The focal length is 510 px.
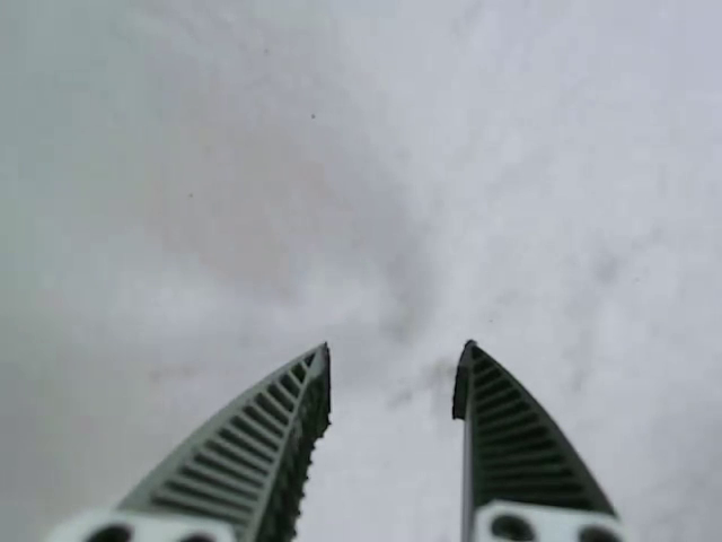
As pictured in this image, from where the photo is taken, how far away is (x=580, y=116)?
0.126 metres

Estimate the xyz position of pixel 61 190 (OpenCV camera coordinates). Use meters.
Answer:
(-0.075, -0.020, 0.129)

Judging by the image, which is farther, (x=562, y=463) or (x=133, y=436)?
(x=133, y=436)

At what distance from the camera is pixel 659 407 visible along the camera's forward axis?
14.3 centimetres

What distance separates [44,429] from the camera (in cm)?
14.3

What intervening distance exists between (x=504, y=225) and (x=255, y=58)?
0.074m

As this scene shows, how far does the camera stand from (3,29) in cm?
12.1

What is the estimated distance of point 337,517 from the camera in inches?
5.88

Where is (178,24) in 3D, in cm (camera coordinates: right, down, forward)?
(-4.3, -5.8, 12.1)

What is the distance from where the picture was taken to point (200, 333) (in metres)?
0.137

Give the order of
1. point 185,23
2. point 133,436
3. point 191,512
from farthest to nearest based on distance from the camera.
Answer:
1. point 133,436
2. point 185,23
3. point 191,512

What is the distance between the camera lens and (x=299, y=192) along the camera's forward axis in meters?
0.129

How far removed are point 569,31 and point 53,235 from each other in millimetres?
137

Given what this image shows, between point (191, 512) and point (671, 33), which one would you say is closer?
point (191, 512)

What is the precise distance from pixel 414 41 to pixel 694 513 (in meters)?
0.156

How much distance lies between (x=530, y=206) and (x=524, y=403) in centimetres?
5.3

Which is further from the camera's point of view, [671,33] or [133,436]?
[133,436]

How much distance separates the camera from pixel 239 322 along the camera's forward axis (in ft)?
0.448

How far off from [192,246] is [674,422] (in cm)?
14.1

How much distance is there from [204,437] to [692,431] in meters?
0.134

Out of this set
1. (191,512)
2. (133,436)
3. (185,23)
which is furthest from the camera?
(133,436)

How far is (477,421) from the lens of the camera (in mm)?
100

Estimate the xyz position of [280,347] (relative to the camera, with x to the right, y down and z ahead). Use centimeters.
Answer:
(-2.2, 2.0, 13.8)
